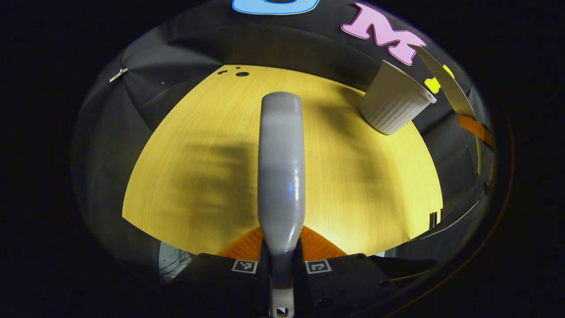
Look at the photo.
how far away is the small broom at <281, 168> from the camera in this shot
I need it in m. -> 0.111 meters
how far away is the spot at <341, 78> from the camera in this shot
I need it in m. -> 0.504 meters
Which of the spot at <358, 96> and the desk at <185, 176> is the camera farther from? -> The spot at <358, 96>
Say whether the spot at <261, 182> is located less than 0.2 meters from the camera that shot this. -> Yes
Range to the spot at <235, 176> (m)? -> 0.238 meters
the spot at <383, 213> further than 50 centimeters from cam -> No
